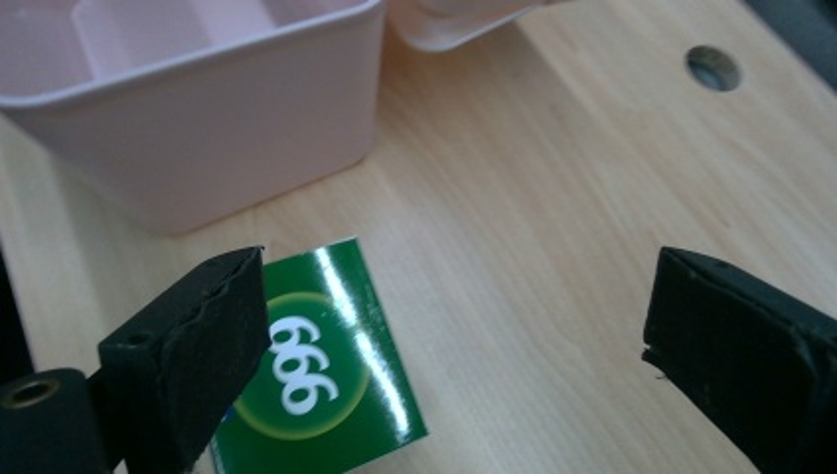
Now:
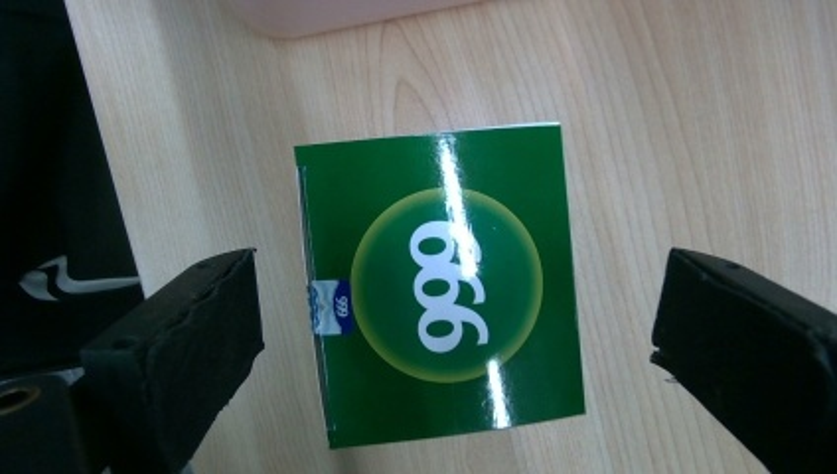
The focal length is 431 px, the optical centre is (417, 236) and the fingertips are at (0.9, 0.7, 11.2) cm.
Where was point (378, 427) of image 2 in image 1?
out of view
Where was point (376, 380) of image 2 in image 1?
[256, 451]
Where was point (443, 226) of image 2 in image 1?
[288, 320]
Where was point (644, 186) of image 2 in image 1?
[475, 271]
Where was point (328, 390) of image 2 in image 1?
[222, 468]
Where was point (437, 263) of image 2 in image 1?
[288, 348]
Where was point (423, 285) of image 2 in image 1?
[280, 366]
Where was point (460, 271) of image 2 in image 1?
[306, 349]
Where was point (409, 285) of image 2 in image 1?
[270, 368]
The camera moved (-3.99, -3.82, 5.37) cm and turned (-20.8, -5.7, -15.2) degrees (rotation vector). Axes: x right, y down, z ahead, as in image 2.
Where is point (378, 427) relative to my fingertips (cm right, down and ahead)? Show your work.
In image 1: out of view, so can't triangulate
Estimated depth ≈ 12.1 cm
Right of the camera = (x - centre x) × depth / focal length = (378 - 417) × 12.1 / 431 = -1.1 cm
Down from the camera = (y - centre y) × depth / focal length = (427 - 236) × 12.1 / 431 = 5.4 cm
Offset = (right, down, depth) - fingertips = (-1.1, 5.4, 12.1) - (0.9, 0.7, 11.2) = (-2.0, 4.7, 0.9) cm
Between the fingers? no
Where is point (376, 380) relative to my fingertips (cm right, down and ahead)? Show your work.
In image 1: (256, 451)
Lens distortion: small
With the camera's turn undone = (256, 451) rotated by (20.8, 5.7, 15.2) degrees = (289, 240)
Disparity in y = 240 - 380 = -140 px
Pixels from centre = 240 - 236 = 4 px
Depth = (focal length × move down - pixels from centre × move ahead) / disparity = (431 × (-3.82) - 4 × 5.37) / (-140) = (-1646.42 - 21.48) / (-140) = -1667.9 / (-140) = 11.9 cm
Right of the camera = (x - centre x) × depth / focal length = (376 - 417) × 11.9 / 431 = -1.1 cm
Down from the camera = (y - centre y) × depth / focal length = (380 - 236) × 11.9 / 431 = 4.0 cm
Offset = (right, down, depth) - fingertips = (-1.1, 4.0, 11.9) - (0.9, 0.7, 11.2) = (-2.0, 3.3, 0.7) cm
Between the fingers? no
